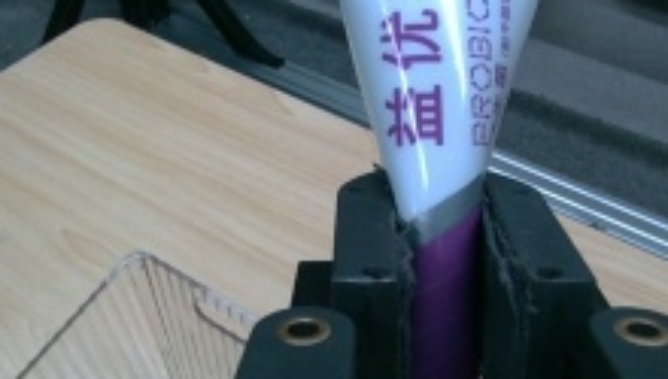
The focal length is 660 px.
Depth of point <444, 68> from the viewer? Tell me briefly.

It's 8.8 centimetres away.

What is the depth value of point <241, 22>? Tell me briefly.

I'd say 163.2 centimetres.

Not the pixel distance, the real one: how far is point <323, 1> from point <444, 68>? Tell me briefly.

Somewhere around 161.6 centimetres.

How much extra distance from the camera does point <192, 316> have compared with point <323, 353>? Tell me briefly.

Approximately 20.2 centimetres.

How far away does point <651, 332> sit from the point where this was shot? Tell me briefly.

Maybe 6.9 centimetres.

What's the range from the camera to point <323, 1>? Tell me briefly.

The camera is 163.9 centimetres from point <323, 1>.

